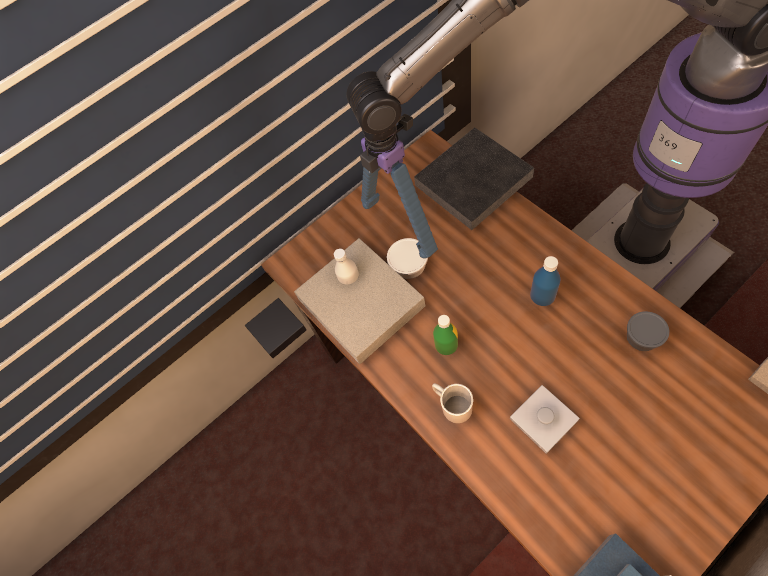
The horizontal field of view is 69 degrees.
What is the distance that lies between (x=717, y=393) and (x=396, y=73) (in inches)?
40.88

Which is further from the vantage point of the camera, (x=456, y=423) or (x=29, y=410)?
(x=29, y=410)

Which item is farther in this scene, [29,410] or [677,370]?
[29,410]

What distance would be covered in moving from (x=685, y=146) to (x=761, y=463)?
2.603ft

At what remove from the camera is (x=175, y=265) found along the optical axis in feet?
4.828

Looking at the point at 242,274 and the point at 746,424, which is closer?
the point at 746,424

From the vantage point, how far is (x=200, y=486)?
2127mm

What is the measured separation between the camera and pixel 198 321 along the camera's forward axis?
1.688m

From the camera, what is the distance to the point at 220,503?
208.7cm

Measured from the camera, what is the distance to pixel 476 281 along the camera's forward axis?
1525 mm

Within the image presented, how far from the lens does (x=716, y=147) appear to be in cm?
142.0

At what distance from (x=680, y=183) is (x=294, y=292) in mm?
1126

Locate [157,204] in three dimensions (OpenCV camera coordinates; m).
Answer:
(-0.533, -0.197, 1.305)

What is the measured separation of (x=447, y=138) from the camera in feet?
6.640

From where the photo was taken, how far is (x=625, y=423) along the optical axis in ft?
4.266

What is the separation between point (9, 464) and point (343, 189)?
1224 mm

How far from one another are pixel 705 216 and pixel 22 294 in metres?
2.210

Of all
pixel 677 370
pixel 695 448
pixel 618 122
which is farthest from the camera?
pixel 618 122

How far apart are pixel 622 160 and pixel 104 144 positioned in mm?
2214

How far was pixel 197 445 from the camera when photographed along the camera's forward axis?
7.232ft

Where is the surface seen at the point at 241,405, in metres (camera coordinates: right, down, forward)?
(-0.580, 0.478, 2.256)

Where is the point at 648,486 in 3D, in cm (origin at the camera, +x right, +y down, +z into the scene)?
(58.8, 44.1, 123.2)

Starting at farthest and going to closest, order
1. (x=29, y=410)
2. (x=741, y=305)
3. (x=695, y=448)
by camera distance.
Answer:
(x=741, y=305), (x=29, y=410), (x=695, y=448)
